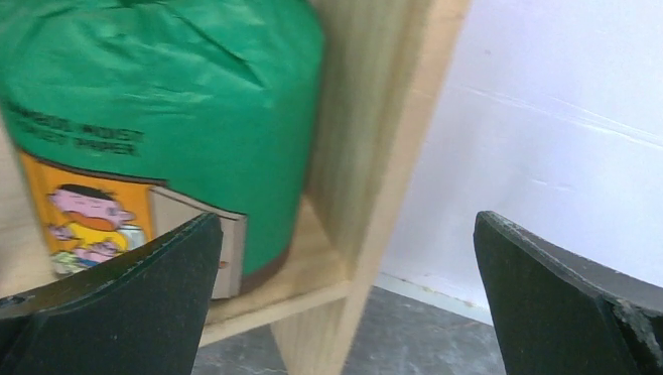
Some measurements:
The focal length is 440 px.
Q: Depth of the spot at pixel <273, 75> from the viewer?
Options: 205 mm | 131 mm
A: 131 mm
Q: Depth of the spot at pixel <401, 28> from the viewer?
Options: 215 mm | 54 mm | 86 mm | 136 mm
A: 136 mm
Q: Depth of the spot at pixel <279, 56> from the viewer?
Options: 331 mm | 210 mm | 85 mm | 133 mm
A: 133 mm
